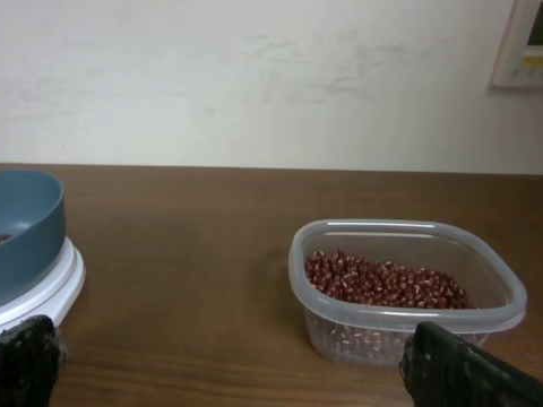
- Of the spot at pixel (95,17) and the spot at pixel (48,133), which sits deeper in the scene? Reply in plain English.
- The spot at pixel (48,133), by depth.
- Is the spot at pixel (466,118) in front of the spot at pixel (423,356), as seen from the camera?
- No.
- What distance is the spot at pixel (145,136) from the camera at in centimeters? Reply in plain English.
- 60.2cm or so.
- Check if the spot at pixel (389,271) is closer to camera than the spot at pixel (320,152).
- Yes.
